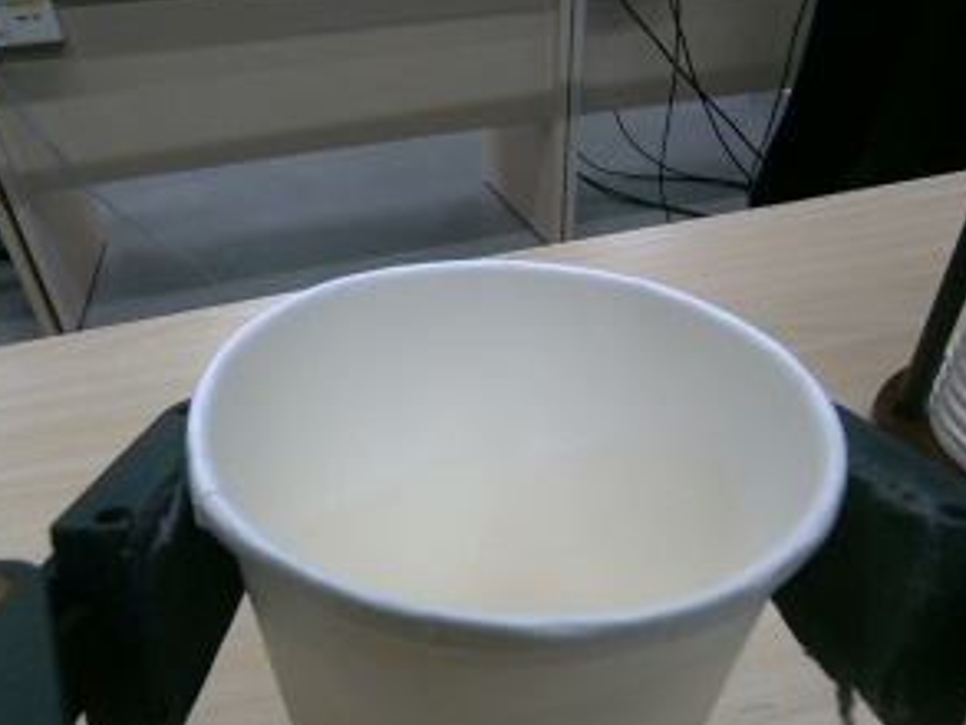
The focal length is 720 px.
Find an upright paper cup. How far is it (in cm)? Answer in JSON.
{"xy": [519, 528], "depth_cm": 11.0}
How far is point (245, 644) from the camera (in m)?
0.166
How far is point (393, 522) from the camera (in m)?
0.106
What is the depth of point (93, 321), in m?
1.534
